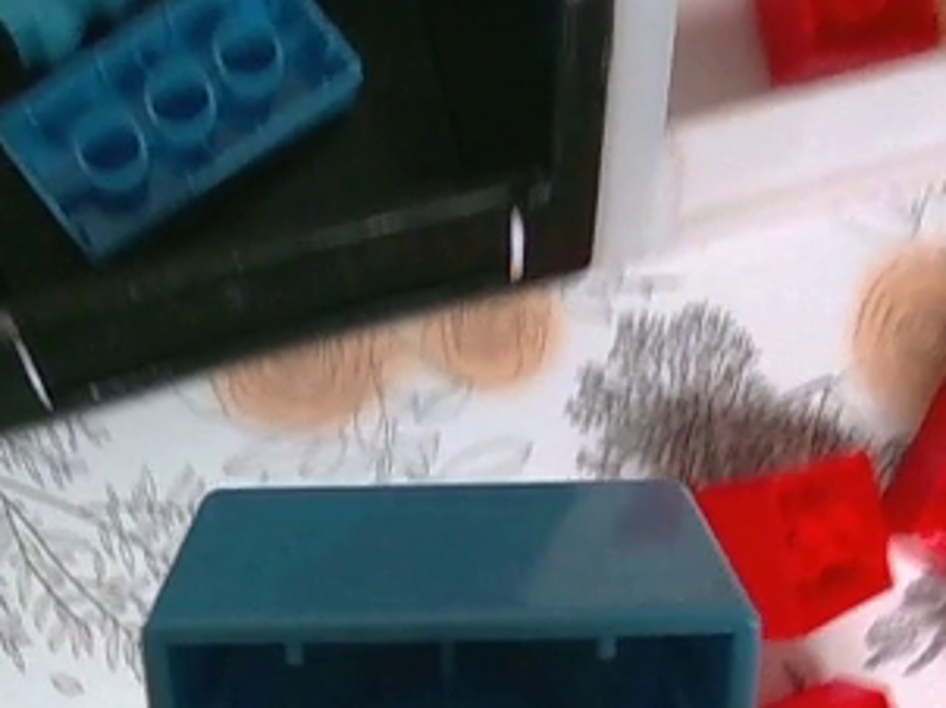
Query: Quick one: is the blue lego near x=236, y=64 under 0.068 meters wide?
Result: yep
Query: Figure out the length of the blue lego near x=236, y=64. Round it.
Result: Somewhere around 0.06 meters.
